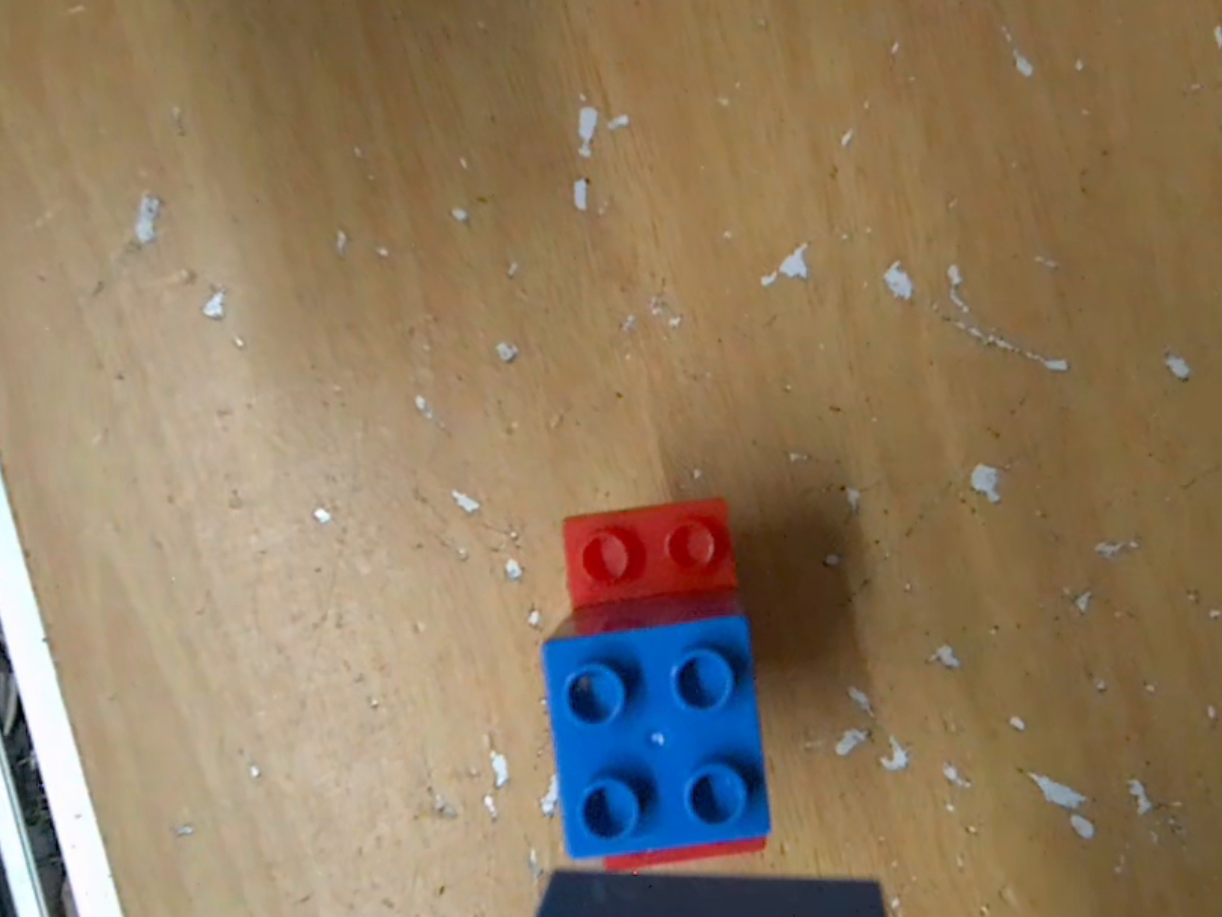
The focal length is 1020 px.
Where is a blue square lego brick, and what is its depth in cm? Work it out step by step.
Pixel: (648, 665)
Edge pixels: (554, 735), (757, 714)
Apparent size = sqrt((757 - 554)**2 + (735 - 714)**2) = 204 px
Real size ~ 3.0 cm
Depth = focal length * real size / apparent size = 1020 * 3.0 / 204 = 15.0 cm
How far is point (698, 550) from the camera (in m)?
0.189
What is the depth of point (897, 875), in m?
0.249
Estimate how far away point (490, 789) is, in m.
0.251
